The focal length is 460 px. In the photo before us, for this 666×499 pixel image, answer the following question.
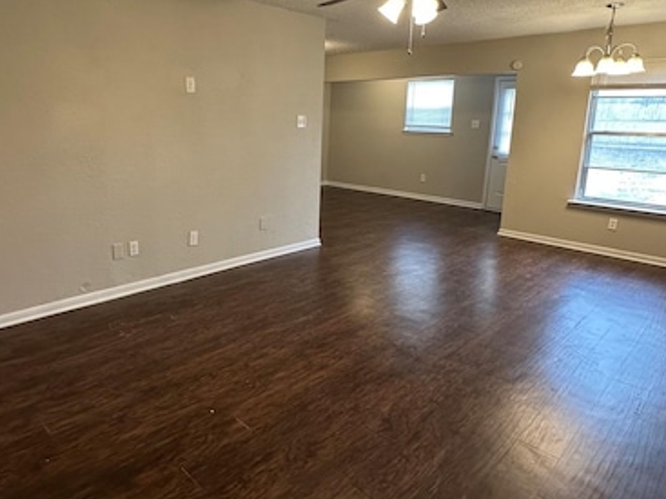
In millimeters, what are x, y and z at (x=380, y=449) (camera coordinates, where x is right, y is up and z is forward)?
(189, -862, 2137)

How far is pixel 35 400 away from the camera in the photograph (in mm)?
2267

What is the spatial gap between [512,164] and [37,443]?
5416 millimetres

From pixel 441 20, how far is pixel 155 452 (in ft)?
14.9

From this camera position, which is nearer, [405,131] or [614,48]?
[614,48]

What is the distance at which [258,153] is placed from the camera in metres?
4.34

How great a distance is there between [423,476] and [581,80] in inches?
185

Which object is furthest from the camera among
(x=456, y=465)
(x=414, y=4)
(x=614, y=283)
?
(x=614, y=283)

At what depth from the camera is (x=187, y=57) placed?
3547mm

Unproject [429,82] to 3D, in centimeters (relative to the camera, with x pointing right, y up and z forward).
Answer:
(156, 282, 771)

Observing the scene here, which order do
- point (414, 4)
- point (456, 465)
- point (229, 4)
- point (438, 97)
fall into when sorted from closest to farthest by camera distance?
point (456, 465) → point (414, 4) → point (229, 4) → point (438, 97)

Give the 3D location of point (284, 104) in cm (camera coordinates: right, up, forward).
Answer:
(-51, 145, 444)

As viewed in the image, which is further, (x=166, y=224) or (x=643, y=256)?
(x=643, y=256)

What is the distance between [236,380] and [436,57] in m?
5.22

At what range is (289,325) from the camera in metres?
3.25

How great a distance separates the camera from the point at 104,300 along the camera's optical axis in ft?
11.3

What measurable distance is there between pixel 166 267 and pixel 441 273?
251 centimetres

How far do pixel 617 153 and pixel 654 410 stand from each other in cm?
343

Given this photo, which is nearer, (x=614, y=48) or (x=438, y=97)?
(x=614, y=48)

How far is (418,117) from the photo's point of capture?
8.03 metres

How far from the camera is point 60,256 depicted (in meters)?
3.16

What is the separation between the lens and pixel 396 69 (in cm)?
662

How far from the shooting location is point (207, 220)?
13.4 ft
